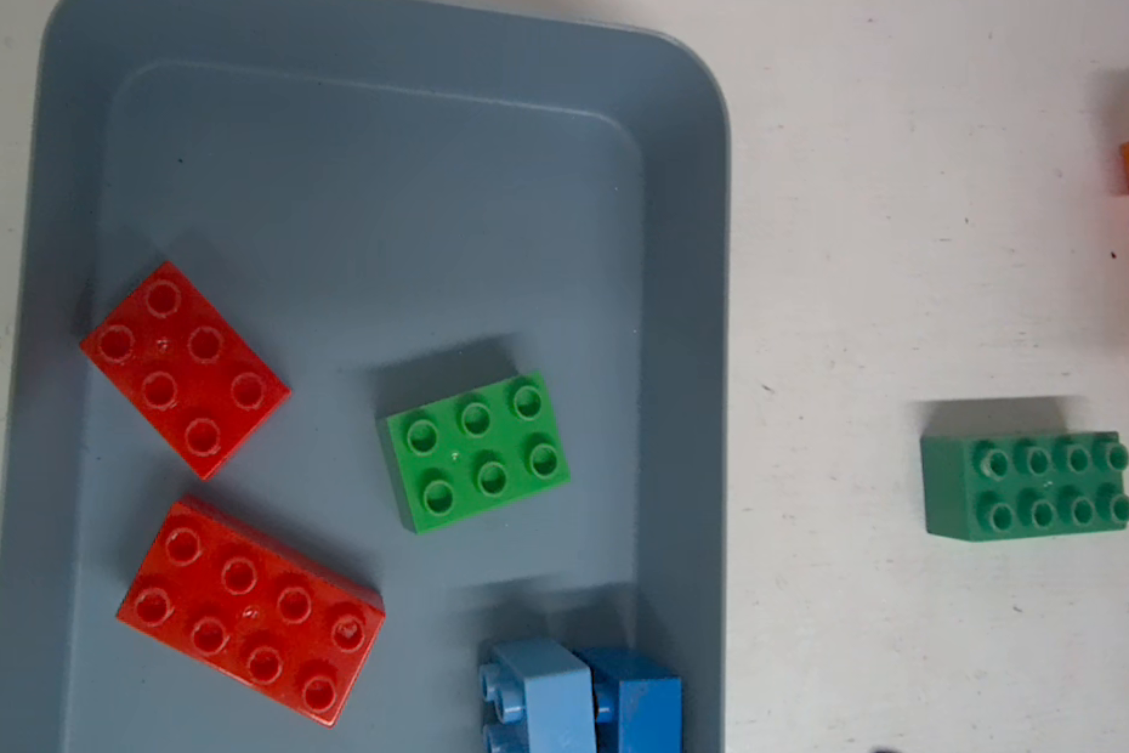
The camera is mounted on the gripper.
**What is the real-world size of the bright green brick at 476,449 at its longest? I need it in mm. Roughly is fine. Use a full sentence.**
The real-world length of the bright green brick at 476,449 comes to approximately 48 mm.

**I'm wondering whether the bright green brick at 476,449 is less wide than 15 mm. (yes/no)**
no

